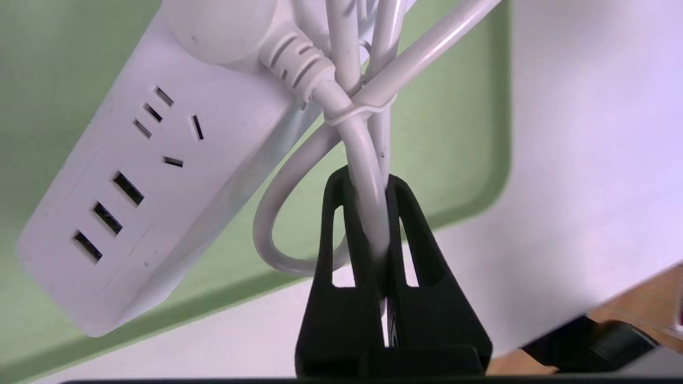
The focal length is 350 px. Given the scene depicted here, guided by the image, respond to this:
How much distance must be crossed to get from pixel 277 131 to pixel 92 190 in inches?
3.19

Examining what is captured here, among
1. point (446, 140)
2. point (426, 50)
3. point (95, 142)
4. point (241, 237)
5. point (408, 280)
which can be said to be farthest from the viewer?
point (408, 280)

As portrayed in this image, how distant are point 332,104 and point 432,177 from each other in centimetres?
14.1

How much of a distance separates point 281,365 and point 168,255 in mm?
158

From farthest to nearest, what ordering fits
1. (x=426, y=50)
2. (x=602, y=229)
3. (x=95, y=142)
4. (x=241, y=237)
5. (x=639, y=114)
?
(x=602, y=229), (x=639, y=114), (x=241, y=237), (x=95, y=142), (x=426, y=50)

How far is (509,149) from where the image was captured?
9.72 inches

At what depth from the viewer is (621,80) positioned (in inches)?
11.29

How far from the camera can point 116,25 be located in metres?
0.152

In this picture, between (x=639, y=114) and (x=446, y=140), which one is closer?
(x=446, y=140)

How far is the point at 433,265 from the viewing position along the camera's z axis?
0.411 feet

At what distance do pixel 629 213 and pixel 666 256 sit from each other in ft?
0.359

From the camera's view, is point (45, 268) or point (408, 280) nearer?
point (45, 268)

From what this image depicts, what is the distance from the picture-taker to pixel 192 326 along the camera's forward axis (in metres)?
0.204

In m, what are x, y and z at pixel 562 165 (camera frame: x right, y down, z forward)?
(0.186, -0.025, 0.287)

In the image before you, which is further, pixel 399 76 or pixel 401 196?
pixel 401 196

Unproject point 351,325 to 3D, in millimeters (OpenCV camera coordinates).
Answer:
(3, 40, 104)

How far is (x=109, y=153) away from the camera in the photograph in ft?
0.449

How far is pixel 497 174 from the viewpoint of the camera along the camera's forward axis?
255 mm

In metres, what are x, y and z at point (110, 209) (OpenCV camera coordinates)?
(-0.095, 0.006, 0.140)

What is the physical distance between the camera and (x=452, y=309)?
0.356ft

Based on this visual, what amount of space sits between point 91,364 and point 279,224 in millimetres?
128

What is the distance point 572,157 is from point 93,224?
33.6cm

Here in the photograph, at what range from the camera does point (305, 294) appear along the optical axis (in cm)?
22.7
